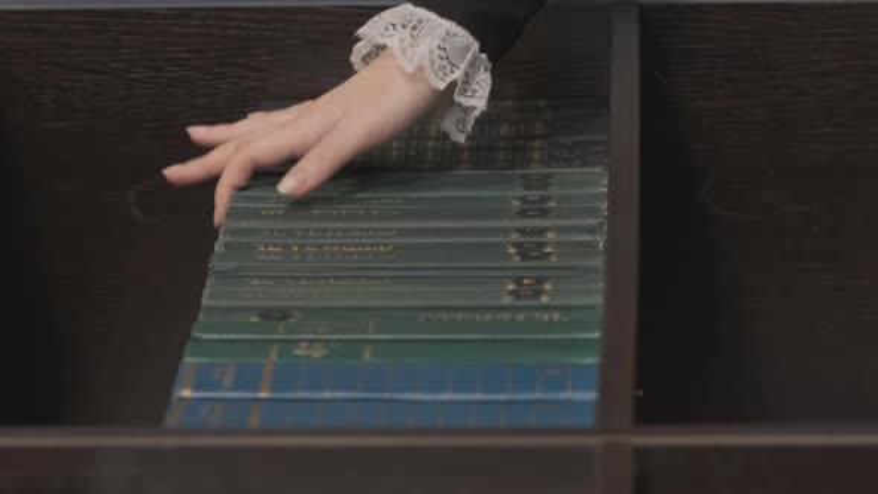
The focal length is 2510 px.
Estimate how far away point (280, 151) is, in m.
1.433
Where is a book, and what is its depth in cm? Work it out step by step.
Position in the image: (377, 414)
Endpoints: (165, 414), (594, 414)
Size in the image = 594 - 165 = 429 px
True size ≈ 20.8 cm
Distance from the camera = focal length × true size / size in the image = 2510 × 20.8 / 429 = 121.7 cm
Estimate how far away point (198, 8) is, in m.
1.599
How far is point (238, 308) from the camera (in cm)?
131.8
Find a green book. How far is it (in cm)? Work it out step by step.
Position in the image: (401, 350)
Endpoints: (186, 350), (597, 353)
Size in the image = √((597 - 186)² + (353 - 350)²) = 411 px
True size ≈ 20.7 cm
Distance from the camera = focal length × true size / size in the image = 2510 × 20.7 / 411 = 126.4 cm
